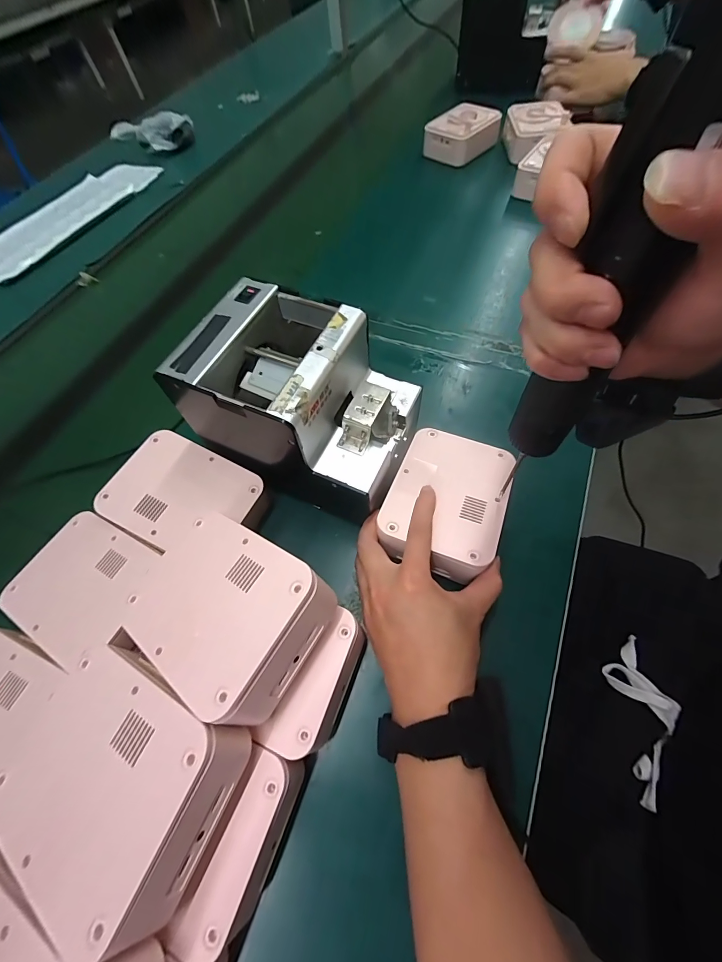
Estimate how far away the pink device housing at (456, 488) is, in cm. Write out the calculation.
Endpoints: (476, 441), (435, 572)
Actual size ≈ 12.4 cm
Size in the image = √((476 - 435)² + (572 - 441)²) = 137 px
Focal length ≈ 360 px
Distance from the camera = focal length · actual size / size in the image = 360 · 12.4 / 137 = 32.6 cm
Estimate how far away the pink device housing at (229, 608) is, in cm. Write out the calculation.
Endpoints: (285, 551), (183, 705)
Actual size ≈ 13.0 cm
Size in the image = √((285 - 183)² + (705 - 551)²) = 185 px
Distance from the camera = focal length · actual size / size in the image = 360 · 13.0 / 185 = 25.3 cm
